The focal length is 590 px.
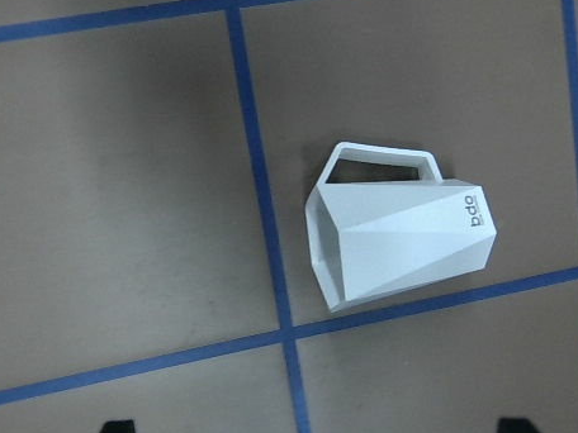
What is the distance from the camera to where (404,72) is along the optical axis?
416 mm

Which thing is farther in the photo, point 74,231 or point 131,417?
point 131,417

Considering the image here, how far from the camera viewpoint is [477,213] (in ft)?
1.23

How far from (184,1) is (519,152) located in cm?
26.3

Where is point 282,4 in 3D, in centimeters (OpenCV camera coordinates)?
(-0.5, -14.4, 39.6)

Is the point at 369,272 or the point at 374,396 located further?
the point at 374,396

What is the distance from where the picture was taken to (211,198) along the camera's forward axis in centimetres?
40.7

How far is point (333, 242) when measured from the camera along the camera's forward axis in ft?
1.16

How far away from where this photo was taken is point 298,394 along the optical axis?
43.9 cm

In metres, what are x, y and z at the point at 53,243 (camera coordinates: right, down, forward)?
(-0.160, 0.019, 0.395)

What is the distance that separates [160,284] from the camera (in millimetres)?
410

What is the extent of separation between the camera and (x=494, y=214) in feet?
1.45

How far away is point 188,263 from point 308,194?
98 millimetres

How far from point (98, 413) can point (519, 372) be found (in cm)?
32.1

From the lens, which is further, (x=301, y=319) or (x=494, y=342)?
(x=494, y=342)

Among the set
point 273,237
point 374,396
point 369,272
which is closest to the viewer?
point 369,272

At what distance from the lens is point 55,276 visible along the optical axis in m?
0.40

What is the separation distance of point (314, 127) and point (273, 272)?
0.11 metres

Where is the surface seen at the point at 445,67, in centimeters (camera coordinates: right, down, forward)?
(11.1, -10.6, 42.0)

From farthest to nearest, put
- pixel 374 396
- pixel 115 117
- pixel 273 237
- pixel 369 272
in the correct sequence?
pixel 374 396 → pixel 273 237 → pixel 115 117 → pixel 369 272

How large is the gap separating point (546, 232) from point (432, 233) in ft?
0.46

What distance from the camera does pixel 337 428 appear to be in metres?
0.45

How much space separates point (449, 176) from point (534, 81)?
0.305 feet
